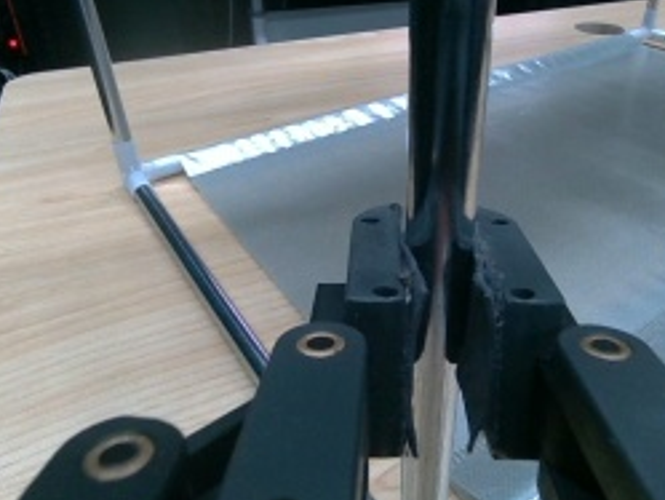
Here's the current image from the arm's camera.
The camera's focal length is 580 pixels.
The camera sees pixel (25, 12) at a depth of 166.1 cm.
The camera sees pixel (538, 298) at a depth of 7.6 cm.
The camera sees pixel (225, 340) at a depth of 23.0 cm.
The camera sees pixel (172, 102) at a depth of 44.0 cm.
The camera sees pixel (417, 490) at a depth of 10.5 cm.
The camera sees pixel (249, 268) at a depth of 26.8 cm.
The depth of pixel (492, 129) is 38.0 cm.
